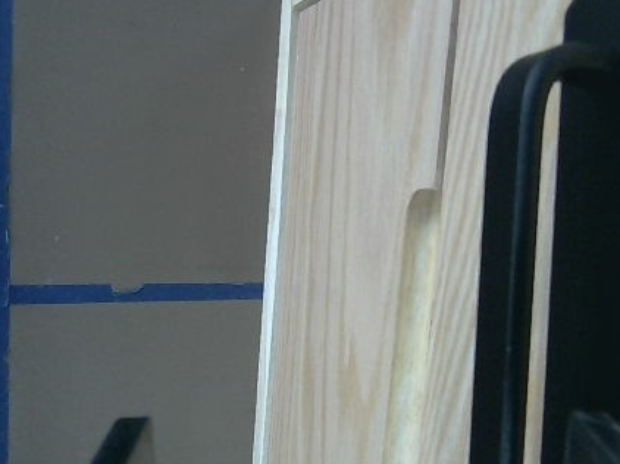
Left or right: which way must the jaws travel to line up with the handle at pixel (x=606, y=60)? right
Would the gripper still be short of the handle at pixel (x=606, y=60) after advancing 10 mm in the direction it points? yep
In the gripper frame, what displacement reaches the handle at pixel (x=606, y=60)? right by 59 mm; up by 86 mm; forward by 23 mm
